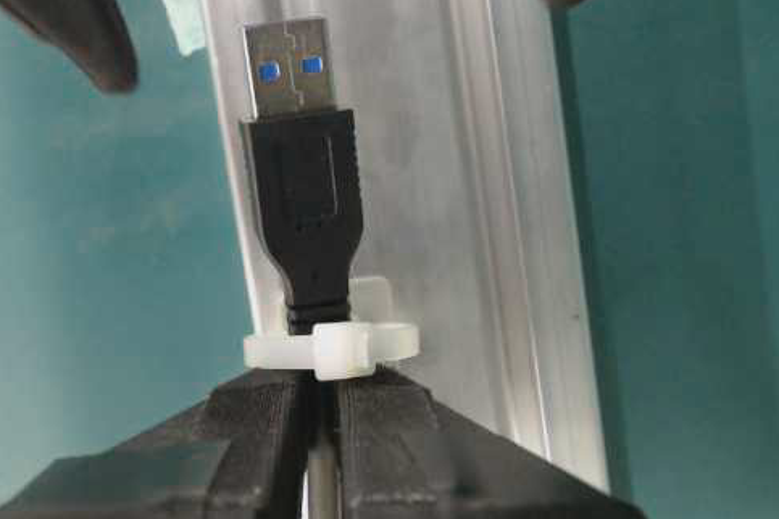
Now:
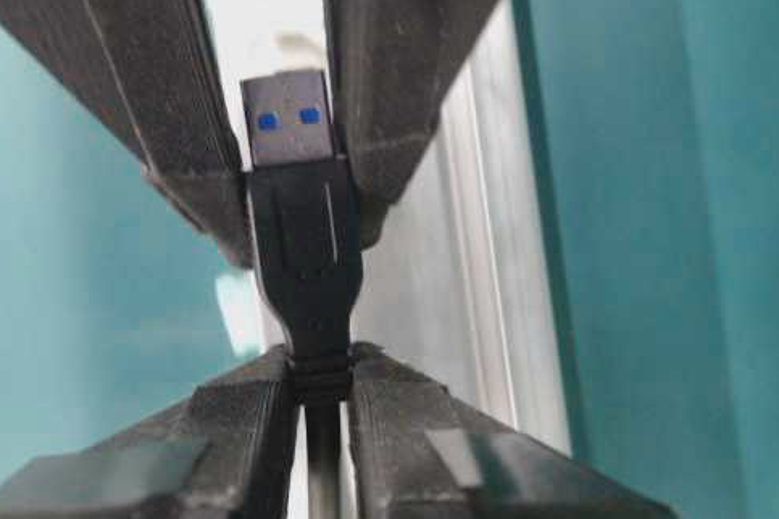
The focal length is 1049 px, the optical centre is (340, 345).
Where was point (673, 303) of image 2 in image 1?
[686, 16]
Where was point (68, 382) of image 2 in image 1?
[6, 125]
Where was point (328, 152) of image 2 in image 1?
moved
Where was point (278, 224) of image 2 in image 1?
moved
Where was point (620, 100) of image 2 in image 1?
out of view
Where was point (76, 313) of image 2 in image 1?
[10, 45]
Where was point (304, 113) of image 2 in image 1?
moved
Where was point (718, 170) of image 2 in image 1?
out of view
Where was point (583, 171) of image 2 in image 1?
out of view
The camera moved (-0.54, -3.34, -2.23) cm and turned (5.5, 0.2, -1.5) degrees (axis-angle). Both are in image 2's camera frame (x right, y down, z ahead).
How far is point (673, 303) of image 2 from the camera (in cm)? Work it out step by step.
In image 1: (686, 16)
Lens distortion: small
Without the rotation = (686, 16) rotated by (-5.5, -0.2, 1.5) degrees = (681, 133)
Disparity in y = 133 − 303 = -170 px
Pixels from centre = 133 − 345 = -212 px
Depth = (focal length × move down − pixels from centre × move ahead) ÷ disparity = (1049 × (-3.34) − (-212) × (-2.23)) ÷ (-170) = (-3503.66 − 472.76) ÷ (-170) = -3976.42 ÷ (-170) = 23.4 cm
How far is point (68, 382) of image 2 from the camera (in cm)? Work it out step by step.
In image 1: (6, 125)
Lens distortion: small
Without the rotation = (6, 125) rotated by (-5.5, -0.2, 1.5) degrees = (12, 220)
Disparity in y = 220 − 382 = -162 px
Pixels from centre = 220 − 345 = -125 px
Depth = (focal length × move down − pixels from centre × move ahead) ÷ disparity = (1049 × (-3.34) − (-125) × (-2.23)) ÷ (-162) = (-3503.66 − 278.75) ÷ (-162) = -3782.41 ÷ (-162) = 23.3 cm
